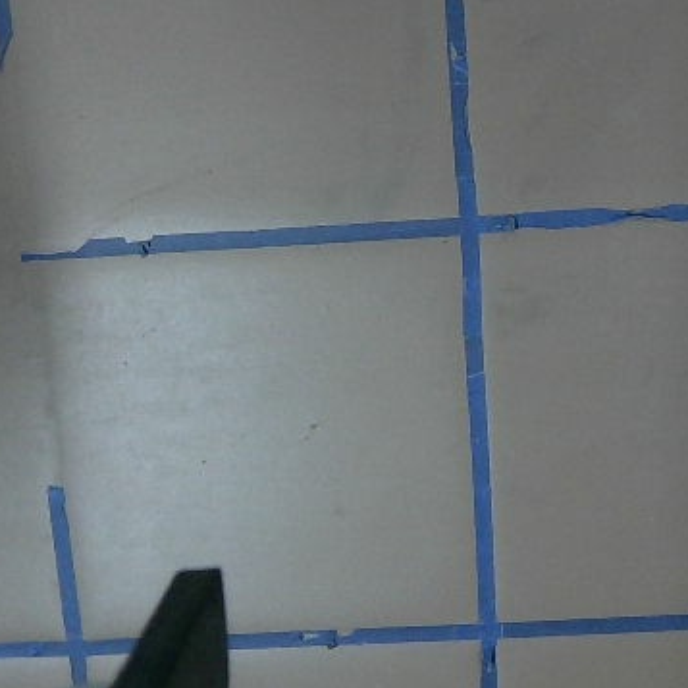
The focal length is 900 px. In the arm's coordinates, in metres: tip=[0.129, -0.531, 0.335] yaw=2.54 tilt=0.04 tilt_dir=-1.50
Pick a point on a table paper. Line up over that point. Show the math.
Table paper: pixel (251, 413)
Spot straight below the gripper: (465, 316)
Error right in the picture ≈ -0.122 m
Error up in the picture ≈ -0.055 m
Picture right, in the arm's axes = (cos(yaw), sin(yaw)) = (cos(2.54), sin(2.54)) = (-0.824, 0.566)
Picture up, in the arm's axes = (-sin(yaw), cos(yaw)) = (-0.566, -0.824)
Move = error right × picture right + error up × picture up = -0.122 × (-0.824, 0.566) + (-0.055) × (-0.566, -0.824) = (0.132, -0.024) m
New position = tip + move = (0.129, -0.531) + (0.132, -0.024) = (0.261, -0.555) m
Distance to move = √(0.132² + (-0.024)²) = 0.134 m
Lined up to begin with (within 0.02 m)? 0.134 ≥ 0.02, so no
